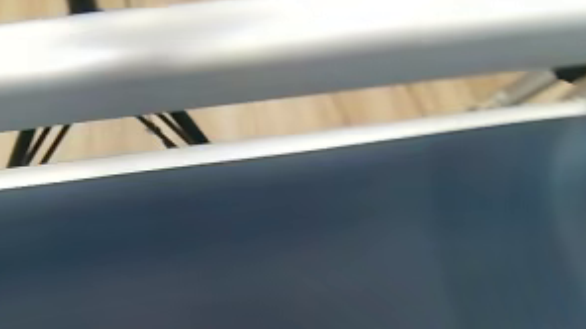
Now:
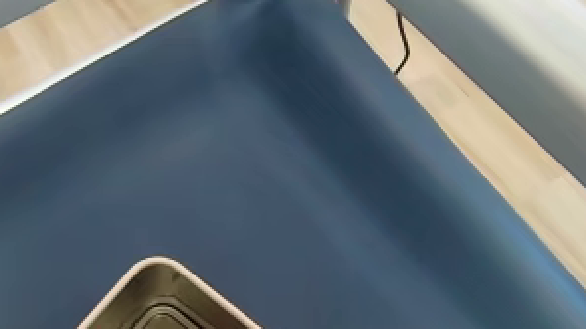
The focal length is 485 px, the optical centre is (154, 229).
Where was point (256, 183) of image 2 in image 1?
[572, 320]
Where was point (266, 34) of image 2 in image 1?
out of view
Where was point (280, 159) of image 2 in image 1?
out of view
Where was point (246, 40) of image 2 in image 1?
out of view
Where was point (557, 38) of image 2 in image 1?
out of view
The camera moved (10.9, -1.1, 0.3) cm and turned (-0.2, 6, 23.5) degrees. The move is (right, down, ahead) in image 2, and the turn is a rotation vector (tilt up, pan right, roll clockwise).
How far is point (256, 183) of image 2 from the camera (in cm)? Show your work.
In image 1: (572, 320)
Lens distortion: small
Without the rotation = (572, 320) rotated by (0.2, -6, -23.5) degrees = (493, 161)
Disparity in x = 493 - 256 = 237 px
Pixels from centre = 493 - 154 = 339 px
Depth = (focal length * move right - pixels from centre * move ahead) / disparity = (485 * 10.9 - 339 * 0.3) / 237 = (5286.5 - 101.7) / 237 = 5184.8 / 237 = 21.9 cm
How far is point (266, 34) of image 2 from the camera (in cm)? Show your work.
In image 1: out of view, so can't triangulate
Depth by eye ≈ 23.6 cm
